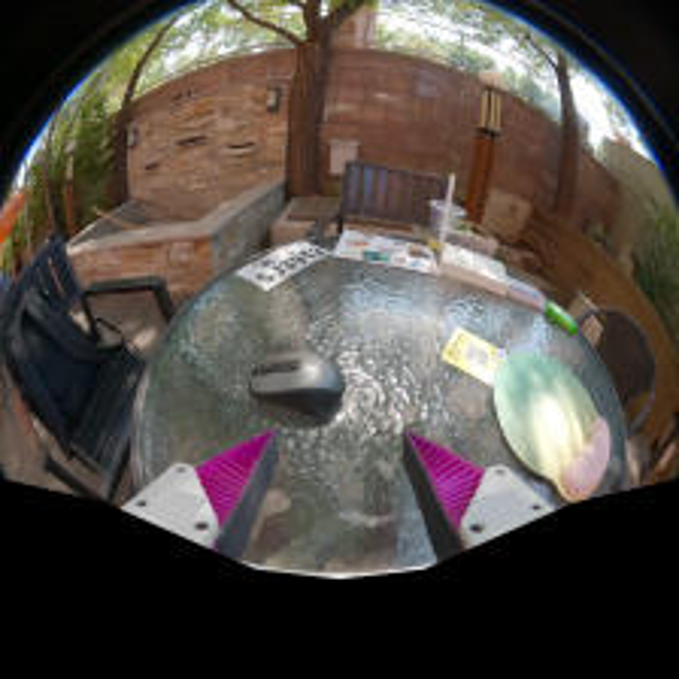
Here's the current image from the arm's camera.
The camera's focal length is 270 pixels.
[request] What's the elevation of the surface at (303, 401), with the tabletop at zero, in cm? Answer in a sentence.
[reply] Its height is 1.8 cm.
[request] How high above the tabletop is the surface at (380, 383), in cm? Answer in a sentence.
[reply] Its height is 0.0 cm.
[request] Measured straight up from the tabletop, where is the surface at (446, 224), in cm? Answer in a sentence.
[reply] It's 7.4 cm up.
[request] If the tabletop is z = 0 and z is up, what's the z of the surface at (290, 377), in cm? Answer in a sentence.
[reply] It's 3.1 cm up.
